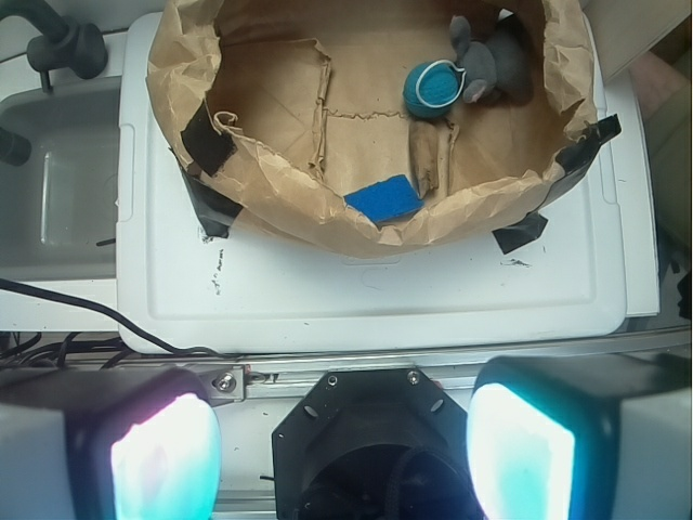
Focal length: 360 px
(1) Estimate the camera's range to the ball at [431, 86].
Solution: The ball at [431, 86] sits about 9.9 in away.
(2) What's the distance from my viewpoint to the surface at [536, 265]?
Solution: The camera is 11.1 in from the surface at [536, 265].
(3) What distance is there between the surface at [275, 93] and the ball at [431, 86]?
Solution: Approximately 4.8 in.
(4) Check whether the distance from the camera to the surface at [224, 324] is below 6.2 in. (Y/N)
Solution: N
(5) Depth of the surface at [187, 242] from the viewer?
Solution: Maybe 11.4 in.
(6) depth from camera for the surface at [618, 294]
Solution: 11.0 in, roughly.
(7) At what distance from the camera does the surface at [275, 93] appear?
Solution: Maybe 11.2 in.
